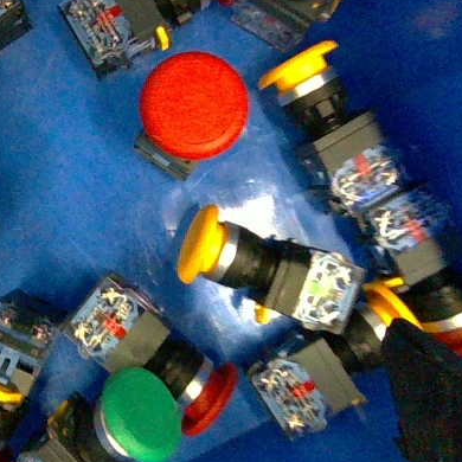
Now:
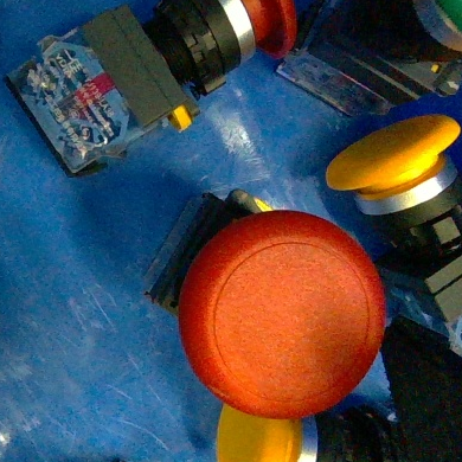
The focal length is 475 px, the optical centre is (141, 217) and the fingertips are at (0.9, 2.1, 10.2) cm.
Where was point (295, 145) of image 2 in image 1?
[242, 67]
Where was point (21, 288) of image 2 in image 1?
[57, 151]
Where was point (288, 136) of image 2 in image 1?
[239, 62]
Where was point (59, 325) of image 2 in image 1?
[80, 177]
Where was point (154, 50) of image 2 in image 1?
out of view
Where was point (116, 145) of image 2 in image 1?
[121, 48]
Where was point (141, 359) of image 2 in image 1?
[133, 203]
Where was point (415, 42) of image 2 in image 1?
out of view
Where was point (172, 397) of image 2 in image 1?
[153, 232]
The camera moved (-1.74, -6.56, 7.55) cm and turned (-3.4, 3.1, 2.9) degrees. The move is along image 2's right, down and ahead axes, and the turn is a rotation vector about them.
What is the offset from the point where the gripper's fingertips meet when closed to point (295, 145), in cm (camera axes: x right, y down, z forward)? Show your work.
Same point in image 1: (242, 67)
Lens distortion: small
With the camera's turn undone = (242, 67) rotated by (3.4, -3.1, -2.9) degrees = (209, 33)
Disparity in y = 33 - 145 = -112 px
Pixels from centre = 33 - 217 = -184 px
Depth = (focal length * move down - pixels from centre * move ahead) / disparity = (475 * (-6.56) - (-184) * 7.55) / (-112) = (-3116 - (-1389.2)) / (-112) = -1726.8 / (-112) = 15.4 cm
Right of the camera = (x - centre x) * depth / focal length = (295 - 141) * 15.4 / 475 = 5.0 cm
Down from the camera = (y - centre y) * depth / focal length = (145 - 217) * 15.4 / 475 = -2.3 cm
Offset = (right, down, depth) - fingertips = (5.0, -2.3, 15.4) - (0.9, 2.1, 10.2) = (4.1, -4.4, 5.2) cm
Would the fingertips close on that exact spot? no
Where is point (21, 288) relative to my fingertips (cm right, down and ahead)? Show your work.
Same point in image 1: (57, 151)
Lens distortion: small
With the camera's turn undone = (57, 151) rotated by (3.4, -3.1, -2.9) degrees = (25, 126)
Disparity in y = 126 - 288 = -162 px
Pixels from centre = 126 - 217 = -91 px
Depth = (focal length * move down - pixels from centre * move ahead) / disparity = (475 * (-6.56) - (-91) * 7.55) / (-162) = (-3116 - (-687.05)) / (-162) = -2428.95 / (-162) = 15.0 cm
Right of the camera = (x - centre x) * depth / focal length = (21 - 141) * 15.0 / 475 = -3.8 cm
Down from the camera = (y - centre y) * depth / focal length = (288 - 217) * 15.0 / 475 = 2.2 cm
Offset = (right, down, depth) - fingertips = (-3.8, 2.2, 15.0) - (0.9, 2.1, 10.2) = (-4.7, 0.1, 4.8) cm
Would the fingertips close on that exact spot? no
